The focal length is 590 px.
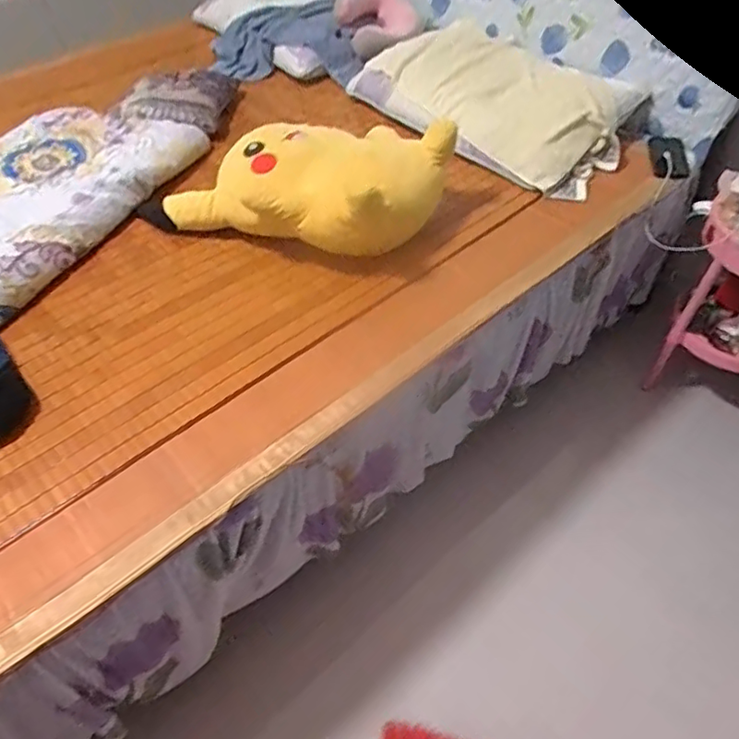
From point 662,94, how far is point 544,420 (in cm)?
90.1

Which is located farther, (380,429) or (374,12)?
(374,12)

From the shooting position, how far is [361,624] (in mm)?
1691

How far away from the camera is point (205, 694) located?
1621mm

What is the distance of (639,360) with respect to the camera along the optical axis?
1673 mm

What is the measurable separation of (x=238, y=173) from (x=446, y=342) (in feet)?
1.877

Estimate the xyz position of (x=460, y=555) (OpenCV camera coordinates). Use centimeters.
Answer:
(26.8, 54.8, 174.1)

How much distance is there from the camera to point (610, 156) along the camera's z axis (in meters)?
1.370

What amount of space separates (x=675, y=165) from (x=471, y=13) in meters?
0.776

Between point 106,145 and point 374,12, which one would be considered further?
point 374,12

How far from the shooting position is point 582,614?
161.5 cm

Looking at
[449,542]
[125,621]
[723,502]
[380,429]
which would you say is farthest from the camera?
[449,542]

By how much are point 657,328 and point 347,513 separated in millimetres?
1060

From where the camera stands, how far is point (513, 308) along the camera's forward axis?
1125 mm

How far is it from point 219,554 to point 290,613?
3.000ft

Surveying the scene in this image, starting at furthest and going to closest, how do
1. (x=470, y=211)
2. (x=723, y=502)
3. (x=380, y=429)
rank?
(x=723, y=502), (x=470, y=211), (x=380, y=429)

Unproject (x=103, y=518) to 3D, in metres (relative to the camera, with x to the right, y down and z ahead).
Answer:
(-0.381, 0.213, 0.844)

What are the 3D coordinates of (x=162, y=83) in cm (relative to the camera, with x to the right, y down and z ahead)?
(-54.0, -74.7, 154.6)

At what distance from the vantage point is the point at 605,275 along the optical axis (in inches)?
52.27

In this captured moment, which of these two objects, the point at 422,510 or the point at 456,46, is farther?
the point at 422,510

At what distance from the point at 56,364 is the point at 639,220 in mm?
1210

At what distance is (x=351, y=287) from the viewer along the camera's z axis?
1.155 metres

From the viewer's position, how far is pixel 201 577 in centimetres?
90.5
